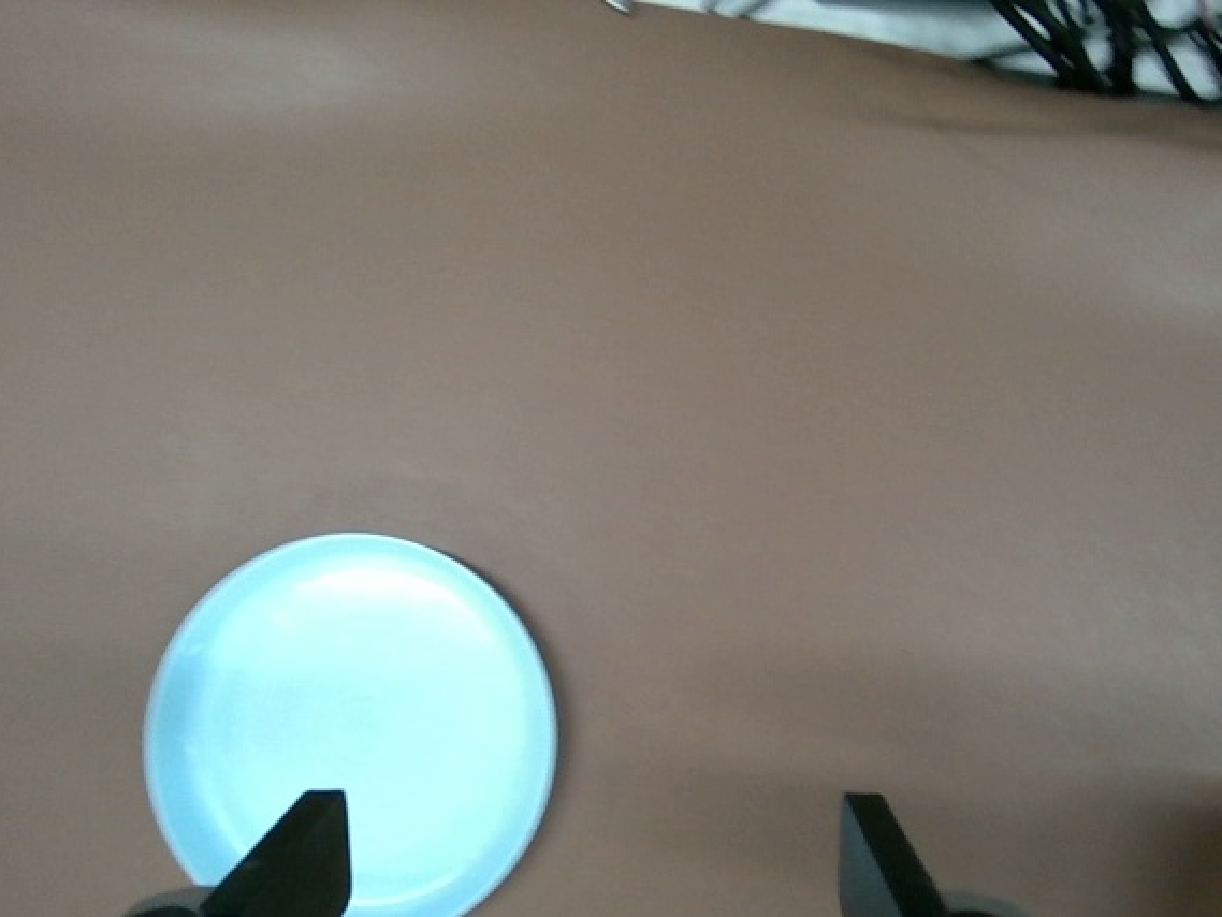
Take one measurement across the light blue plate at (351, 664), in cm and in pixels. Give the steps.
Actual size ≈ 18.6 cm
Edge pixels: (170, 644), (536, 824)
Apparent size = √((536 - 170)² + (824 - 644)²) = 408 px
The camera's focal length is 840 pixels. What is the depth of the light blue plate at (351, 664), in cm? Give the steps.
Distance = focal length × actual size / apparent size = 840 × 18.6 / 408 = 38.3 cm
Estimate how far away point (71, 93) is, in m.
0.42
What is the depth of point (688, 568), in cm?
39.6
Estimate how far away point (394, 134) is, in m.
0.42
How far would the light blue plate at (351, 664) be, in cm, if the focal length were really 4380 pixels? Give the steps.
Distance = focal length × actual size / apparent size = 4380 × 18.6 / 408 = 199.7 cm
